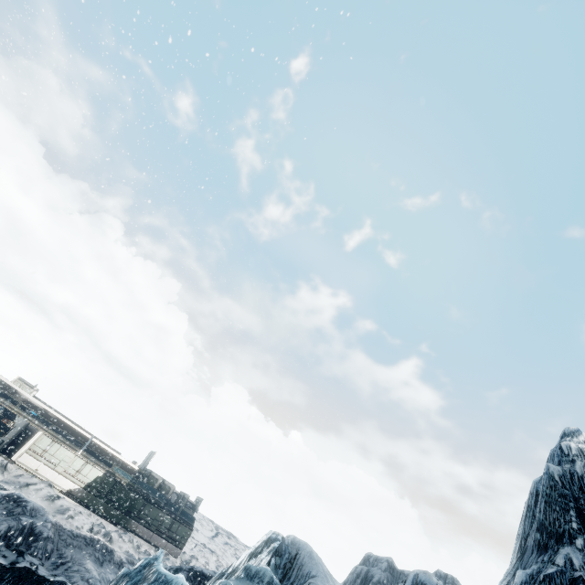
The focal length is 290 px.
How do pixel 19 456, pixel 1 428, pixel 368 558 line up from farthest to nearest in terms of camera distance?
pixel 368 558 → pixel 1 428 → pixel 19 456

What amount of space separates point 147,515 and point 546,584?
32252mm

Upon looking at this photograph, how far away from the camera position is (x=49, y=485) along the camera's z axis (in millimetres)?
24844

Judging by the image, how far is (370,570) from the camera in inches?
1303

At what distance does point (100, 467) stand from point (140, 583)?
27.8 metres

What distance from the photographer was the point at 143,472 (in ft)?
109

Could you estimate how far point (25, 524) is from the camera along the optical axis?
14125mm

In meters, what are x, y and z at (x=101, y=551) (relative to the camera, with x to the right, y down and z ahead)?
(-10.62, 14.44, 16.30)

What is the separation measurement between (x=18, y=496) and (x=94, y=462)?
51.0 feet

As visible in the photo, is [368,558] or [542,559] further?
[368,558]

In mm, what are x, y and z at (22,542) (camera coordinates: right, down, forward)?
(-12459, 11532, 13492)

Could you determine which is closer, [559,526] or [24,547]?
[24,547]

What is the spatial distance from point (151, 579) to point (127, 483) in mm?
28285

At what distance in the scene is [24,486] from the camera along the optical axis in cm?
2281

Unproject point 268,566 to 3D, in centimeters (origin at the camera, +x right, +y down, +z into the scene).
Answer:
(-55, 623, 666)

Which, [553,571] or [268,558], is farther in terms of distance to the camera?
[553,571]

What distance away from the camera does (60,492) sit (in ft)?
88.0

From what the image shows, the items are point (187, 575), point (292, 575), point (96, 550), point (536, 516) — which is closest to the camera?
point (292, 575)

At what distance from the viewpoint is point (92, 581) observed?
528 inches

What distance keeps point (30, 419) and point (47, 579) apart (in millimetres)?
24152

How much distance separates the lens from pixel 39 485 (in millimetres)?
24000

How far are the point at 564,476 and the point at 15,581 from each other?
85.5 feet

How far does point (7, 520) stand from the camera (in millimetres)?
14023
